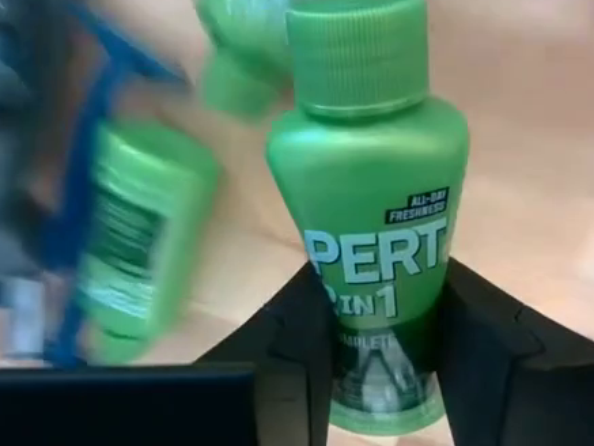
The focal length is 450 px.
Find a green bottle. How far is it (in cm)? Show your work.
Position in the image: (369, 231)
Endpoints: (291, 213), (456, 213)
Apparent size = 456 - 291 = 165 px
True size ~ 2.7 cm
Distance from the camera = focal length * true size / apparent size = 450 * 2.7 / 165 = 7.4 cm
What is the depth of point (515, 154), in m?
0.137
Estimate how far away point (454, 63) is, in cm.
13.1
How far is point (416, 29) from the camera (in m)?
0.063
